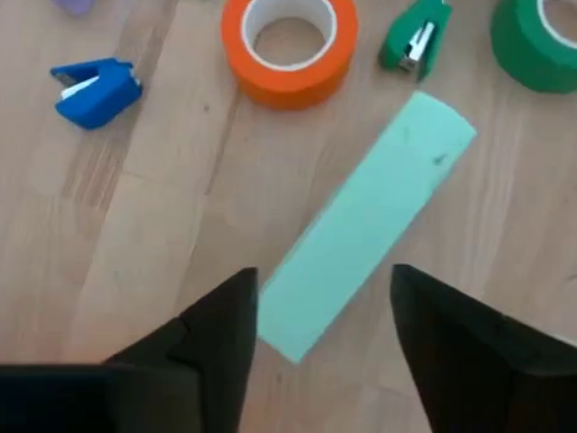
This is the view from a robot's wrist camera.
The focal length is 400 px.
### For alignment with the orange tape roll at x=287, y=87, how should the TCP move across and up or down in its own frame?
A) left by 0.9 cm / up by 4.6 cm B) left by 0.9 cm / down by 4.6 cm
A) left by 0.9 cm / up by 4.6 cm

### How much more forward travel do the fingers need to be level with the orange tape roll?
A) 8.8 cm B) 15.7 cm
A) 8.8 cm

